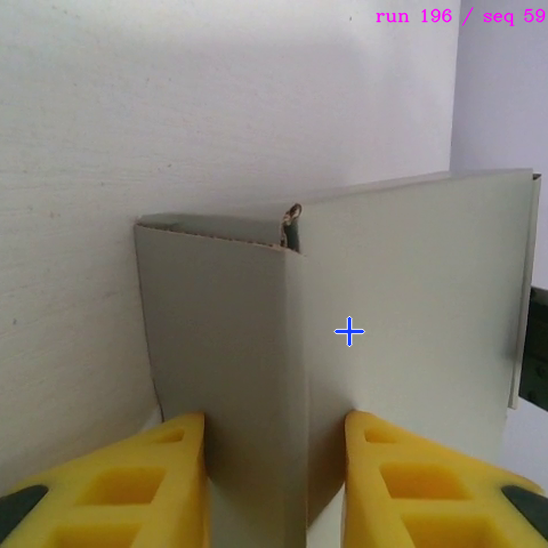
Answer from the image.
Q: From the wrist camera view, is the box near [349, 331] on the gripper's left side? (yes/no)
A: no
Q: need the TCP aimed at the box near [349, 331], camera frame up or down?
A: To line up on the box near [349, 331], the camera view shows the gripper should go up.
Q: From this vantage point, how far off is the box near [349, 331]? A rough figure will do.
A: Looking through the camera, the box near [349, 331] is about 8 centimetres away.
